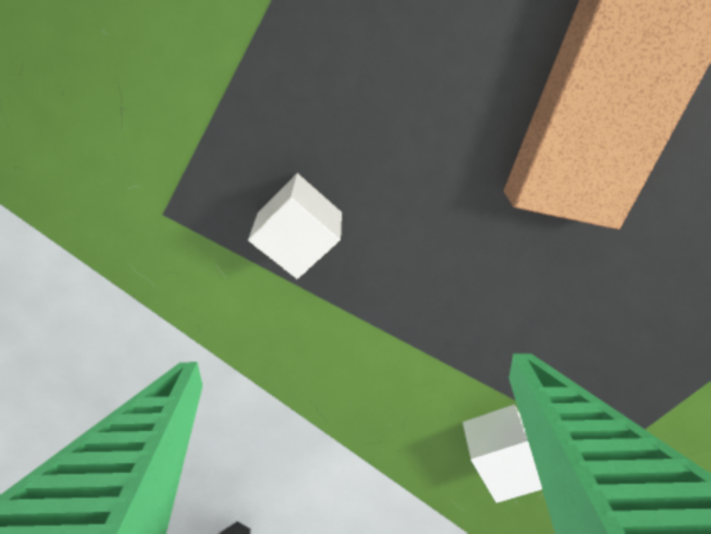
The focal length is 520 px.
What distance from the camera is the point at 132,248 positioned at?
301mm

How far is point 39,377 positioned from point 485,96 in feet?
4.449

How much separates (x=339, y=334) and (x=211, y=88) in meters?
0.163

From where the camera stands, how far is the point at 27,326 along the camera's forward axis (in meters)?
1.189

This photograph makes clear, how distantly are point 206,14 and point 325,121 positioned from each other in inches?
2.82

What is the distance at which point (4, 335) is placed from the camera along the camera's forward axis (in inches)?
47.36

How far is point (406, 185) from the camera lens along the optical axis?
0.280 m

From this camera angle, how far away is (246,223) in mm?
292

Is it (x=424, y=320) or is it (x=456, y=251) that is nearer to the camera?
(x=456, y=251)

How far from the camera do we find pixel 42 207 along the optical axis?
0.943 ft

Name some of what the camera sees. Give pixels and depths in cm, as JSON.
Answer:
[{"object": "cube", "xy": [296, 227], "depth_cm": 25.7}, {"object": "box", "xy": [610, 107], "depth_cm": 23.7}, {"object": "block", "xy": [502, 454], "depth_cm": 34.5}]

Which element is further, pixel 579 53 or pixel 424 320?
pixel 424 320

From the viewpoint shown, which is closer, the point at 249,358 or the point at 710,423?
the point at 249,358

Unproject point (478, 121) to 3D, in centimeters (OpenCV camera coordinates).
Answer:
(6.2, -7.3, 26.3)

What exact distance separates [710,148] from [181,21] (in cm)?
26.9

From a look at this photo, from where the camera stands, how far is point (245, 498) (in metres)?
1.515

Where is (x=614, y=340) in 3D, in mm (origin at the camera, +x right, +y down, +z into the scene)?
(166, 47, 336)

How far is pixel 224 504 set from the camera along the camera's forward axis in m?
1.528
